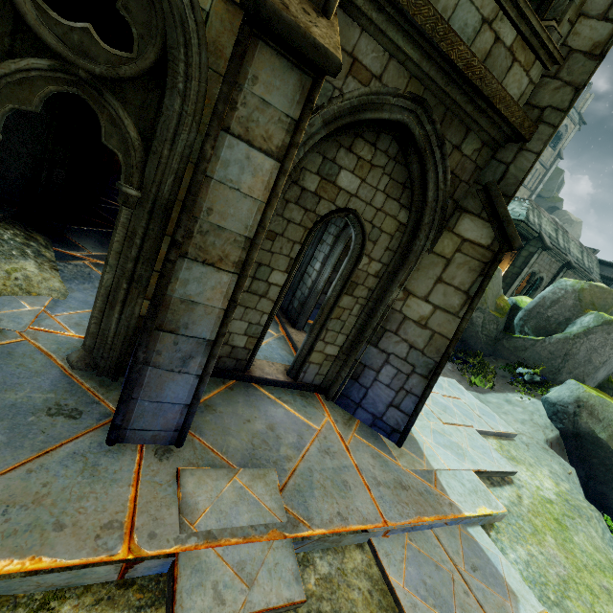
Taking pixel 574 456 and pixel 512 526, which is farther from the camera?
pixel 574 456

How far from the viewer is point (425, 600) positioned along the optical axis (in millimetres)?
3174

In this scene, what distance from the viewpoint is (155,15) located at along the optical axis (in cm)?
256

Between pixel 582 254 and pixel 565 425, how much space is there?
18.2m

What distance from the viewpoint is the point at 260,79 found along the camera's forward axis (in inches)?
94.7

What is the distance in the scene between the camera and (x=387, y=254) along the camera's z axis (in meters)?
4.69

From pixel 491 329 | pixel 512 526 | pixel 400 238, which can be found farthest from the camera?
pixel 491 329

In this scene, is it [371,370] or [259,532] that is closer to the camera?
[259,532]

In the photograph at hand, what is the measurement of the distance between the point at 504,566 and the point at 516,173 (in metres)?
5.19

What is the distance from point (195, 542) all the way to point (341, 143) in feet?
14.2

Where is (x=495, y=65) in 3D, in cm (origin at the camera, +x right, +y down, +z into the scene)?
(224, -285, 362)

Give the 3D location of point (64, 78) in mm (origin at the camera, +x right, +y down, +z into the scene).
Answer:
(-2010, -1898, 2547)

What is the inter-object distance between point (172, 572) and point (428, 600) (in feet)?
8.65

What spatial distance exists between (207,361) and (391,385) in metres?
3.20

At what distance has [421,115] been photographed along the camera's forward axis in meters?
3.65

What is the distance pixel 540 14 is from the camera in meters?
3.90

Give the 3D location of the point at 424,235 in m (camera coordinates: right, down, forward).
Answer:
(1.75, -1.05, 4.53)

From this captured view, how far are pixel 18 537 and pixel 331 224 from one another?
6.56 meters

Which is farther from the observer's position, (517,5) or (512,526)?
(512,526)

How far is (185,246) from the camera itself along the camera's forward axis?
263cm

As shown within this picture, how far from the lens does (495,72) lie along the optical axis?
12.0ft

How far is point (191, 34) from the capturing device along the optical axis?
8.39 ft

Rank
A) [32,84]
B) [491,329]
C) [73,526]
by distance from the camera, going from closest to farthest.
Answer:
[73,526] → [32,84] → [491,329]
